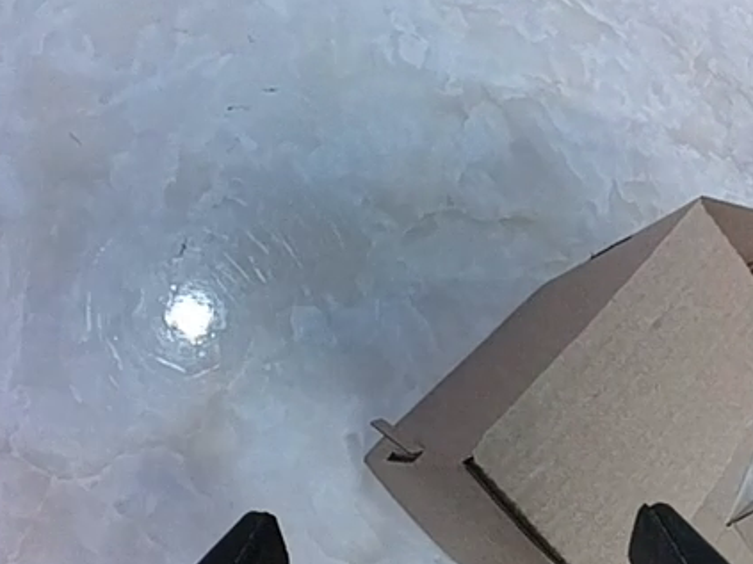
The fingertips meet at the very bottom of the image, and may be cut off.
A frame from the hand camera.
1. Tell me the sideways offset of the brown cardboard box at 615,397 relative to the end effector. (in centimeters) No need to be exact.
right 4
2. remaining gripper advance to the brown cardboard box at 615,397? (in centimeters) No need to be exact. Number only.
5
